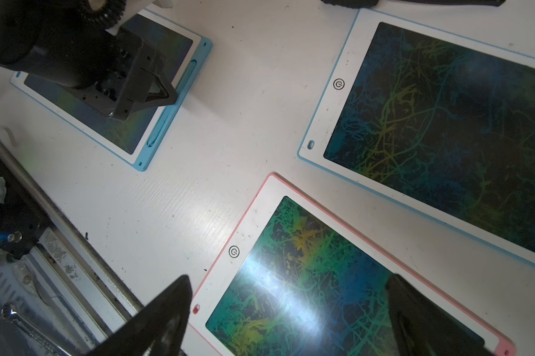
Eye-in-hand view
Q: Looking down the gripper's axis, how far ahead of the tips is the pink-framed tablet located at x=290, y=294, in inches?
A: Counting only the direction the gripper points, the pink-framed tablet located at x=290, y=294 is ahead of the jaw tips by 3.0 inches.
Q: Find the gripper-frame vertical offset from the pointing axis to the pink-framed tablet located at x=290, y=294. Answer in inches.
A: For the arm to point straight at the pink-framed tablet located at x=290, y=294, its up/down shift in the tool frame is 4.5 inches down.
